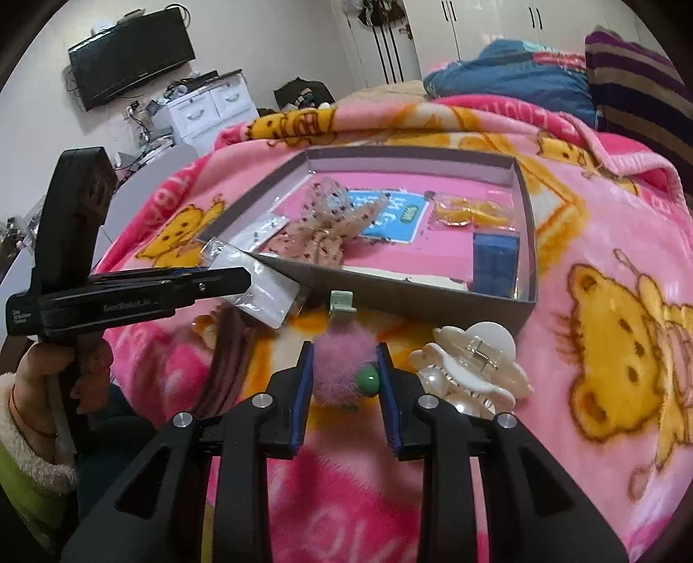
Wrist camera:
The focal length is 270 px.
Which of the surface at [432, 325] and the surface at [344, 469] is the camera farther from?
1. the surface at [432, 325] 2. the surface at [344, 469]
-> 1. the surface at [432, 325]
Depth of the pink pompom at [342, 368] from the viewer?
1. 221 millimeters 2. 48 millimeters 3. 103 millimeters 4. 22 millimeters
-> 3. 103 millimeters
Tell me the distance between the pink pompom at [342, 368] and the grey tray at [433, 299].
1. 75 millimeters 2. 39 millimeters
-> 1. 75 millimeters
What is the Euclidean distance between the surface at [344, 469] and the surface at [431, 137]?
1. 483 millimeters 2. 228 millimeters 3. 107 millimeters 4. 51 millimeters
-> 1. 483 millimeters
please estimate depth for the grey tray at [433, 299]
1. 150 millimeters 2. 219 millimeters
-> 1. 150 millimeters
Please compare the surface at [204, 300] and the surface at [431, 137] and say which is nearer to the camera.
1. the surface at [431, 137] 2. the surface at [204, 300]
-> 2. the surface at [204, 300]
